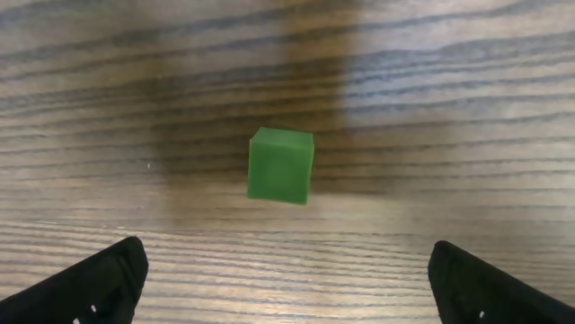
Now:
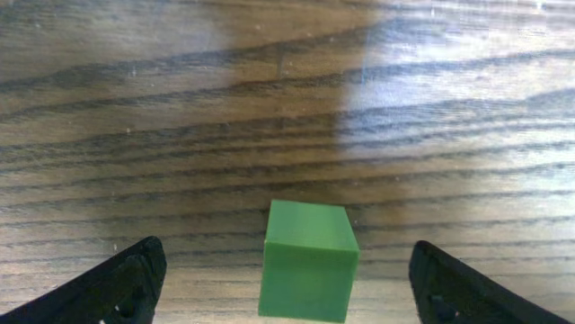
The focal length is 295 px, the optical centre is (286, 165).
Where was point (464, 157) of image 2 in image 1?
[399, 95]
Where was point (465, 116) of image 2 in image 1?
[397, 63]
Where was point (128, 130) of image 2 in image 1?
[159, 77]
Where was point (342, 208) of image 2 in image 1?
[311, 134]
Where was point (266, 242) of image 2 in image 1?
[251, 143]
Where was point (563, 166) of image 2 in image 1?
[473, 100]
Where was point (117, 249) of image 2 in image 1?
[149, 168]
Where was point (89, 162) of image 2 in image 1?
[132, 100]
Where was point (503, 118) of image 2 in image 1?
[425, 64]
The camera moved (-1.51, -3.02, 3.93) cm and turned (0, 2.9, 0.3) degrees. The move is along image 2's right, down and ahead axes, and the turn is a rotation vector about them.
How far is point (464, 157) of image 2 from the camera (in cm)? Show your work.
Match in image 1: (399, 95)
Lens distortion: small
Without the rotation = (399, 95) rotated by (0, -2.9, -0.3) degrees = (382, 96)
Parallax in x = 382 − 464 = -82 px
Pixels from centre = 382 − 286 = 96 px
Depth = (focal length × move right − pixels from centre × move ahead) / parallax = (295 × (-1.51) − 96 × 3.93) / (-82) = (-445.45 − 377.28) / (-82) = -822.73 / (-82) = 10.0 cm
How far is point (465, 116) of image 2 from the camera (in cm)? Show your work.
Match in image 1: (397, 63)
Lens distortion: small
Without the rotation = (397, 63) rotated by (0, -2.9, -0.3) degrees = (380, 64)
Parallax in x = 380 − 465 = -85 px
Pixels from centre = 380 − 286 = 94 px
Depth = (focal length × move right − pixels from centre × move ahead) / parallax = (295 × (-1.51) − 94 × 3.93) / (-85) = (-445.45 − 369.42) / (-85) = -814.87 / (-85) = 9.6 cm
